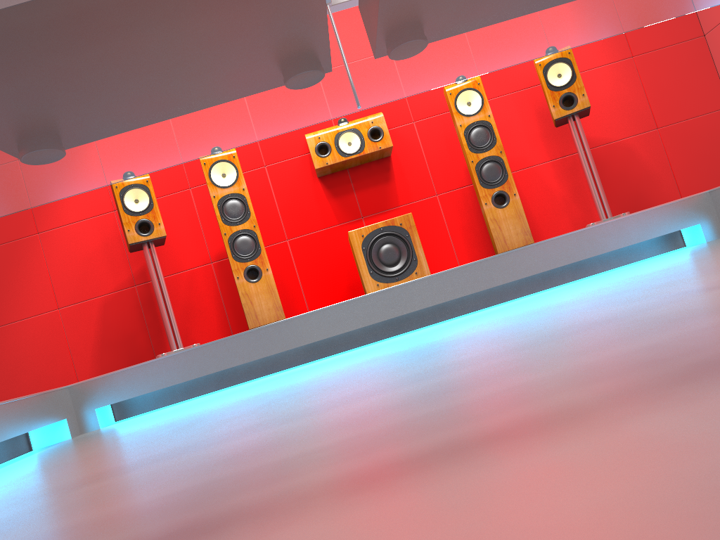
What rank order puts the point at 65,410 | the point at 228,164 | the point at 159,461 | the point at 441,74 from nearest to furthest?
the point at 441,74, the point at 159,461, the point at 65,410, the point at 228,164

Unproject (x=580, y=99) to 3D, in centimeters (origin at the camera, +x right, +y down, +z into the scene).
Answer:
(123, -95, 347)

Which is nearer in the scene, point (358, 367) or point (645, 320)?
point (645, 320)

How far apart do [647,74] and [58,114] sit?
4183 mm

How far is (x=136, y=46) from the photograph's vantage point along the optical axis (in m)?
0.60

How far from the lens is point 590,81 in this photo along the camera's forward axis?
406 centimetres

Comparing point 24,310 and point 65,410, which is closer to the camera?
point 65,410

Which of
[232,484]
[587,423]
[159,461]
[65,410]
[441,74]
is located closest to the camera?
[587,423]

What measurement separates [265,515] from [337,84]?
0.55 m

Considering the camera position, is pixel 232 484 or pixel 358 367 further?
pixel 358 367

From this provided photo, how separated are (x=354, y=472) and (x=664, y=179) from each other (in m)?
3.94

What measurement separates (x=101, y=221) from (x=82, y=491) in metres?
3.09

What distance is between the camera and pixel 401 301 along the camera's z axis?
10.4 ft

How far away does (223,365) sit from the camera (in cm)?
312

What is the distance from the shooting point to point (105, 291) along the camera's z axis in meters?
3.93

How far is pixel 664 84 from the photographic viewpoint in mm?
4062

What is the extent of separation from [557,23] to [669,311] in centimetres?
62

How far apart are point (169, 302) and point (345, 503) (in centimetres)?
303

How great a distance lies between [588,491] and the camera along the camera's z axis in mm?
444

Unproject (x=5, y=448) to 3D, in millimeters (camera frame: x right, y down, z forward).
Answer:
(-1589, 801, 2792)

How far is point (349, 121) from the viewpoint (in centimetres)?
383

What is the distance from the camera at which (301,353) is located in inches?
131

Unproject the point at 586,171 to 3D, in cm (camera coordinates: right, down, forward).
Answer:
(128, -56, 352)
